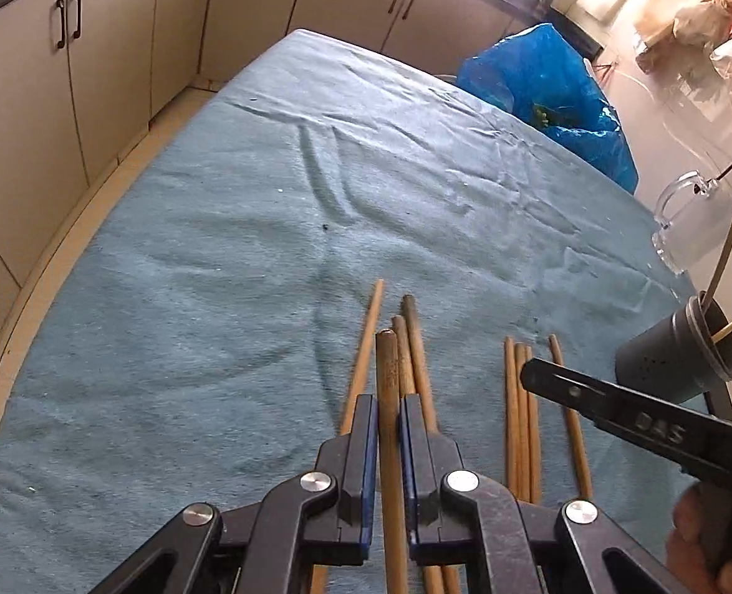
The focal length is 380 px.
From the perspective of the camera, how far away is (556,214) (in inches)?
14.59

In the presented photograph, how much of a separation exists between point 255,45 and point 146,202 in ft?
4.66

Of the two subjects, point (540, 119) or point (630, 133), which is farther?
point (630, 133)

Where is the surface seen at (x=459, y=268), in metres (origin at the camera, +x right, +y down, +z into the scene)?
(0.068, -0.021, 0.274)

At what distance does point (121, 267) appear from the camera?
18.5 cm

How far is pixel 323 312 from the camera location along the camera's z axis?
0.22m

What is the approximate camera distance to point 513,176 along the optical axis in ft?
1.24

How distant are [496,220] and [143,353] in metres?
0.29

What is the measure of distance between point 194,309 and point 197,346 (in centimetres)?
2.1

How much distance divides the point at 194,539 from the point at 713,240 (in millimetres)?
641

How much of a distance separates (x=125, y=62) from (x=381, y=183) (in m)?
1.10

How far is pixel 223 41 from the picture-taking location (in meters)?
1.22

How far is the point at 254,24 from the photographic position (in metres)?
1.16

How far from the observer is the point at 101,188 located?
101.0 cm

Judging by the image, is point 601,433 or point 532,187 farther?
point 532,187

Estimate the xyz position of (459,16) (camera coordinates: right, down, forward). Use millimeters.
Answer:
(309, -986, 1046)

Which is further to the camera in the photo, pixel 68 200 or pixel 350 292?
pixel 68 200

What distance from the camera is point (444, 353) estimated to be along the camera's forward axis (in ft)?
0.76

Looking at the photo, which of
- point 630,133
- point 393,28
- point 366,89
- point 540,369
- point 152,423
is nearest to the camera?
point 152,423

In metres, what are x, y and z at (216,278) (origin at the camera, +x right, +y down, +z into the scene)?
(-0.084, -0.011, 0.204)

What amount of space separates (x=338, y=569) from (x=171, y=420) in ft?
0.35

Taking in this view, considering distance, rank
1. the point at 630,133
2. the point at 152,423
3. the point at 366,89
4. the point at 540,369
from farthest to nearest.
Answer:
the point at 630,133 → the point at 366,89 → the point at 540,369 → the point at 152,423

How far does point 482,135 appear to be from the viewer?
404 mm
